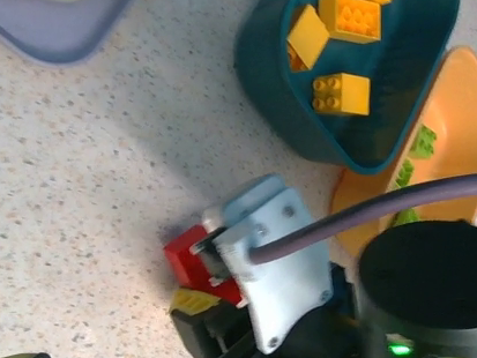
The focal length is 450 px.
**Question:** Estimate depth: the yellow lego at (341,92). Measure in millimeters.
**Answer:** The estimated depth of the yellow lego at (341,92) from the camera is 375 mm.

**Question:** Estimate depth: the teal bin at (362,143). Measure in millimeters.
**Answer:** The estimated depth of the teal bin at (362,143) from the camera is 396 mm.

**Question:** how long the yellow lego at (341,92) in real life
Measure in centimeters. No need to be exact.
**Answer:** Judging from the image, the yellow lego at (341,92) is about 5 cm long.

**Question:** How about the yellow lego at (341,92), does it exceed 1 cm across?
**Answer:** yes

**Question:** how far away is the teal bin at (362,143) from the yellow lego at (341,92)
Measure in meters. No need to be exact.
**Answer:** The distance separating the yellow lego at (341,92) and the teal bin at (362,143) is roughly 0.05 m.

